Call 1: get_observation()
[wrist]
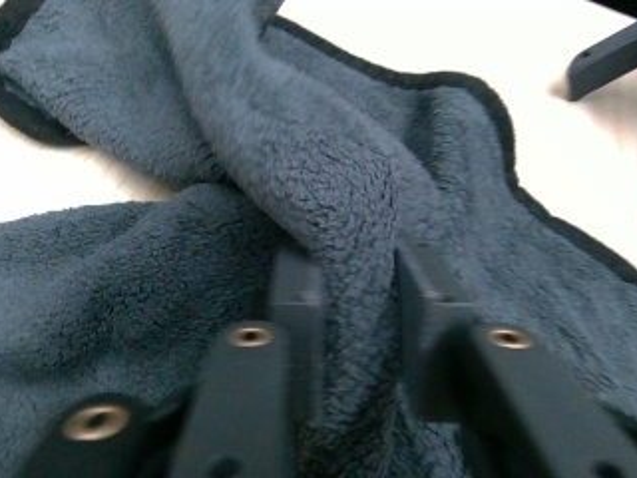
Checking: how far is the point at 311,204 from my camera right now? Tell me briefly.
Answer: 8.6 cm or so.
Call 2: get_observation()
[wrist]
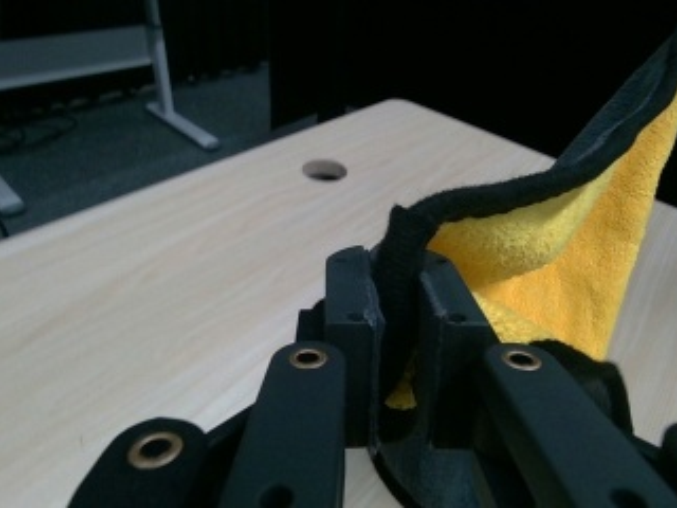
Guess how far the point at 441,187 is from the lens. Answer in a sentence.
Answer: I'd estimate 49.7 cm.
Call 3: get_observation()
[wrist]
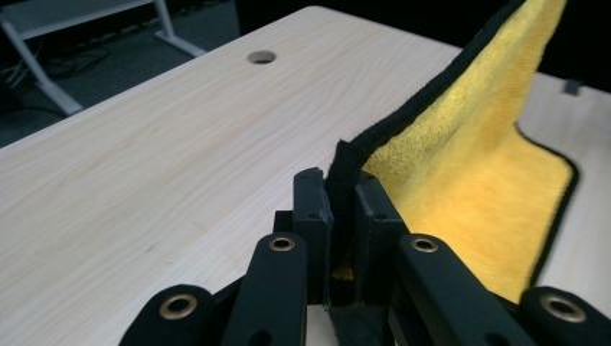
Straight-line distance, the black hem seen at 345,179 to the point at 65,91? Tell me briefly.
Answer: Roughly 210.4 cm in a straight line.
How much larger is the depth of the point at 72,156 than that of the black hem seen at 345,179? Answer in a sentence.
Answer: I'd say 28.1 cm.
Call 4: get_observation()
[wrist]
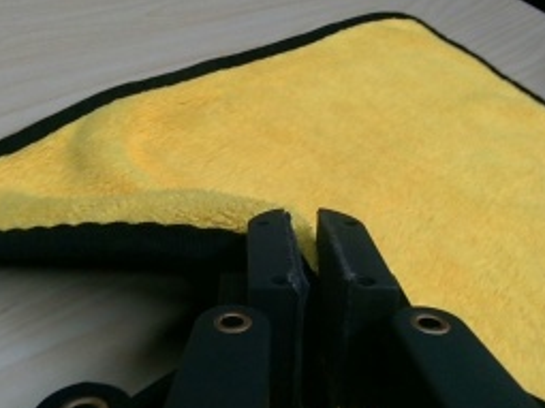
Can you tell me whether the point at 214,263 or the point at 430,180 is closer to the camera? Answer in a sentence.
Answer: The point at 214,263 sits closer.
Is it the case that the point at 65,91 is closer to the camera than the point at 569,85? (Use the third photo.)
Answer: No.
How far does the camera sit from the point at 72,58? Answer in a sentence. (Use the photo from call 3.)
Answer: The point at 72,58 sits about 191.5 cm away.
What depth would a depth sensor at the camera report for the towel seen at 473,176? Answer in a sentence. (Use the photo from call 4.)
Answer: It's about 25.2 cm away.
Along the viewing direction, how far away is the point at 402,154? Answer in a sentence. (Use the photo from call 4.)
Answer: Its depth is about 25.0 cm.
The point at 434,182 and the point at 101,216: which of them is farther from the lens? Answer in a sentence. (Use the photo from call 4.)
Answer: That would be the point at 434,182.
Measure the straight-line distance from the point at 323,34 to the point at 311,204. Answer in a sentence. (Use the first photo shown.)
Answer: My estimate is 16.4 cm.
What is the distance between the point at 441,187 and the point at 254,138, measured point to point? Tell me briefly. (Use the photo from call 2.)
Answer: Around 167.1 cm.
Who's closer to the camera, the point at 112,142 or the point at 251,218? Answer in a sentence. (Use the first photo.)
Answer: I'd say the point at 251,218.
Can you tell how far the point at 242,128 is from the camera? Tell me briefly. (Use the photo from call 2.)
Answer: Close to 211.3 cm.
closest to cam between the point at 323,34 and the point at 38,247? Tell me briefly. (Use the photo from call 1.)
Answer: The point at 38,247, by the look of it.
